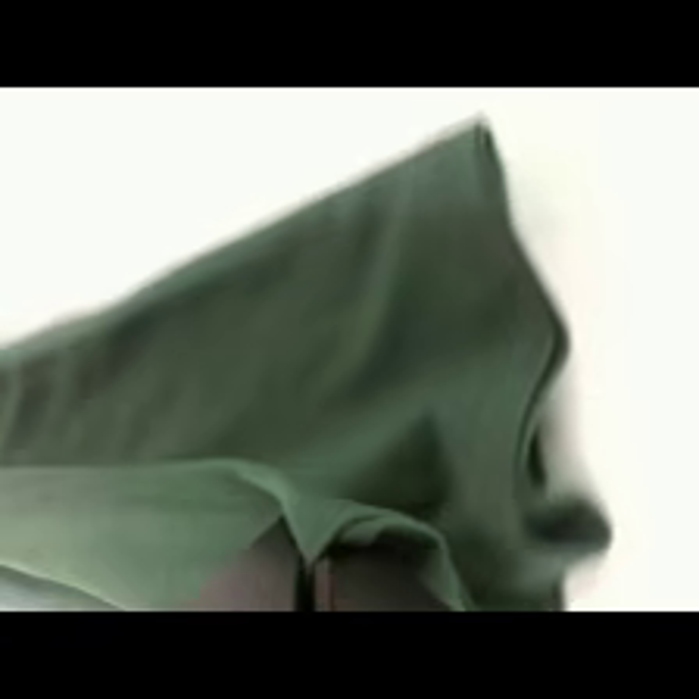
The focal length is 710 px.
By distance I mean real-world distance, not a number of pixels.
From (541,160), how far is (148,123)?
168 mm

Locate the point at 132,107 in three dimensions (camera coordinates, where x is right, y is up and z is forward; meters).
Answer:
(-0.071, 0.116, 0.296)

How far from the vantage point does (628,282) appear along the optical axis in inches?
7.34

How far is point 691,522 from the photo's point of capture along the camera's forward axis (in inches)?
7.41

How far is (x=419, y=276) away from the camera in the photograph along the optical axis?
0.227 meters

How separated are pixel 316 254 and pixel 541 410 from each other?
95 millimetres

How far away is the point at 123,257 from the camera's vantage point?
1.058 feet

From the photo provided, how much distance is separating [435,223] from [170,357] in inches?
5.11

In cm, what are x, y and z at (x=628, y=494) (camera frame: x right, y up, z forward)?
(8.9, -2.9, 19.7)

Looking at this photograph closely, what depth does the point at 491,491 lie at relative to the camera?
21.8cm

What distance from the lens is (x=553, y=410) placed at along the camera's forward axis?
0.206 metres

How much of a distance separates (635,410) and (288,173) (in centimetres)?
13.8

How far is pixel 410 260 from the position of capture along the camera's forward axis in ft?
0.746

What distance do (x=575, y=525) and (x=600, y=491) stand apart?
0.013 meters

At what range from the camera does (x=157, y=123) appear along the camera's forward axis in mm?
289

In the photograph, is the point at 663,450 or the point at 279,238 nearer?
the point at 663,450

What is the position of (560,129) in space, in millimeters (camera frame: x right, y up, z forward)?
(68, 69, 190)

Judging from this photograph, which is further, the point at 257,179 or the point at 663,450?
the point at 257,179

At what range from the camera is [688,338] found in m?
0.180

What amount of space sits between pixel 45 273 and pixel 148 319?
0.317 ft
